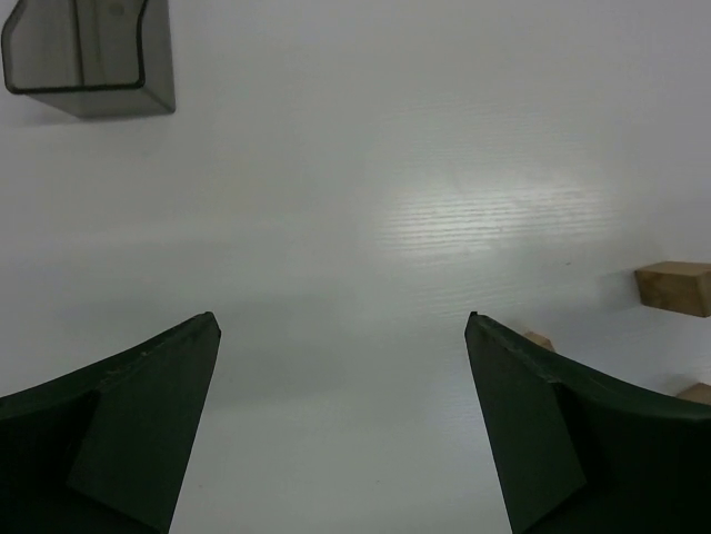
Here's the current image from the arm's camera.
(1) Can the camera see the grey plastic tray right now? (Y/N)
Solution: Y.
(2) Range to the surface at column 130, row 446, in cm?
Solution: 9.1 cm.
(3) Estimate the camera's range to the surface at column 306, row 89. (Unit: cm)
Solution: 32.3 cm.
